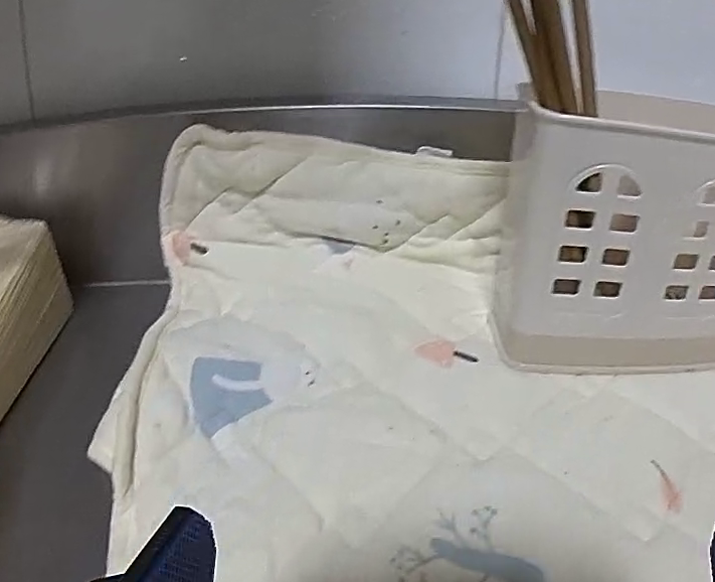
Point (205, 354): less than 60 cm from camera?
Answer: Yes
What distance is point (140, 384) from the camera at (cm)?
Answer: About 29.0 cm
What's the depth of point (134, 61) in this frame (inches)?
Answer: About 15.1 in
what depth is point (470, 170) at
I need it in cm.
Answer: About 36.6 cm
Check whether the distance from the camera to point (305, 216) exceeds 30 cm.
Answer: Yes
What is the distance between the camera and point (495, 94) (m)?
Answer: About 0.393 m
